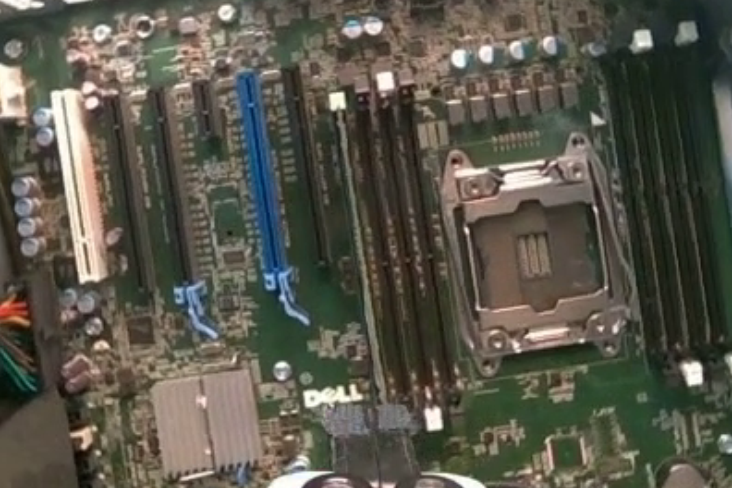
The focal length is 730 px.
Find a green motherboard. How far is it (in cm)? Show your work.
Pixel: (305, 134)
Edges: (65, 320), (721, 189)
Span in pixels = sqrt((721 - 65)**2 + (320 - 189)**2) = 669 px
Real span ~ 30.4 cm
Distance from the camera = focal length * real span / span in pixels = 730 * 30.4 / 669 = 33.2 cm
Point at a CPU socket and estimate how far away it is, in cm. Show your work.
Pixel: (544, 285)
Edges: (524, 162), (550, 347)
Span in pixels = sqrt((550 - 524)**2 + (347 - 162)**2) = 187 px
Real span ~ 8.4 cm
Distance from the camera = focal length * real span / span in pixels = 730 * 8.4 / 187 = 32.8 cm
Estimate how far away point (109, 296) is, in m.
0.335
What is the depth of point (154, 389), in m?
0.327
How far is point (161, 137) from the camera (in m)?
0.326
